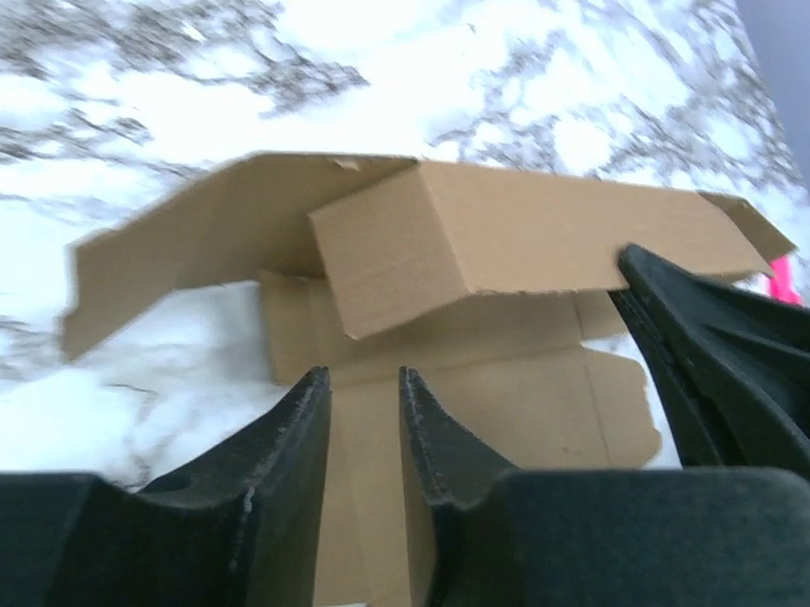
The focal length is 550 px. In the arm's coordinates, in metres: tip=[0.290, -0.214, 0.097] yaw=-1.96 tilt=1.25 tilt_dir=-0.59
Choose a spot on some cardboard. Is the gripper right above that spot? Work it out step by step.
Cardboard: at (430, 266)
Spot straight below the gripper: (259, 414)
Offset right in the picture ≈ 0.018 m
Offset up in the picture ≈ 0.033 m
Picture right, in the arm's axes = (cos(yaw), sin(yaw)) = (cos(-1.96), sin(-1.96)) = (-0.379, -0.925)
Picture up, in the arm's axes = (-sin(yaw), cos(yaw)) = (0.925, -0.379)
Move = offset right × picture right + offset up × picture up = 0.018 × (-0.379, -0.925) + 0.033 × (0.925, -0.379) = (0.024, -0.029) m
Goal = tip + move = (0.290, -0.214) + (0.024, -0.029) = (0.314, -0.243) m
Distance to move = √(0.024² + (-0.029)²) = 0.038 m
Lined up (within 0.02 m)? 0.038 ≥ 0.02, so no
